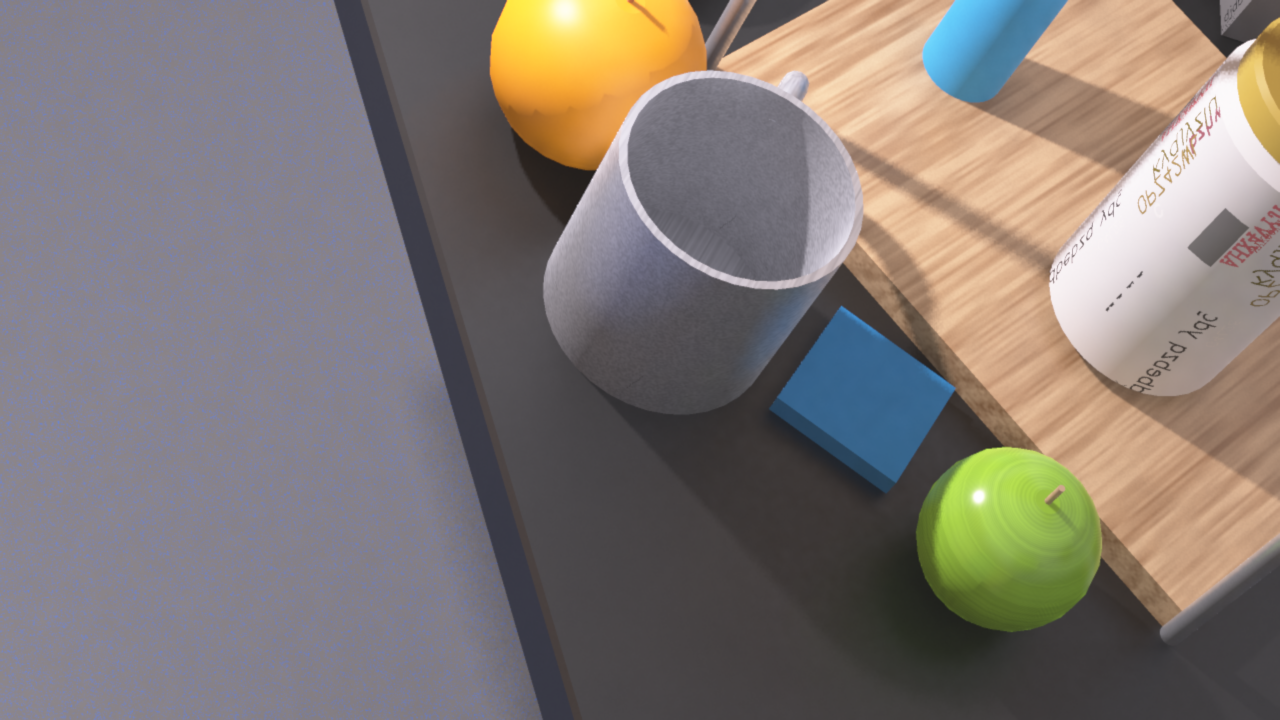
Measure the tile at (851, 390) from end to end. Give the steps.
Physical size ≈ 5.2 cm
Edge pixels: (805, 357), (921, 441)
Size in the image = sqrt((921 - 805)^2 + (441 - 357)^2) = 143 px
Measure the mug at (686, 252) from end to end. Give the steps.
Physical size ≈ 12.9 cm
Edge pixels: (591, 381), (807, 90)
Size in the image = sqrt((807 - 591)^2 + (381 - 90)^2) = 362 px
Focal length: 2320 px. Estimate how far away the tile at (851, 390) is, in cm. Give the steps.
Distance from the camera = focal length * physical size / size in the image = 2320 * 5.2 / 143 = 84.4 cm
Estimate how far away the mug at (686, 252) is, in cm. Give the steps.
Distance from the camera = focal length * physical size / size in the image = 2320 * 12.9 / 362 = 82.7 cm
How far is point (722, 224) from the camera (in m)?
0.867
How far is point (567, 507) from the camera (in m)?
0.797
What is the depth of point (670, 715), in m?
0.770
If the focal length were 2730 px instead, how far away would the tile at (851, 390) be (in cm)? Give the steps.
Distance from the camera = focal length * physical size / size in the image = 2730 * 5.2 / 143 = 99.3 cm
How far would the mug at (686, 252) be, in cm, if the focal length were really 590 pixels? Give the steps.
Distance from the camera = focal length * physical size / size in the image = 590 * 12.9 / 362 = 21.0 cm
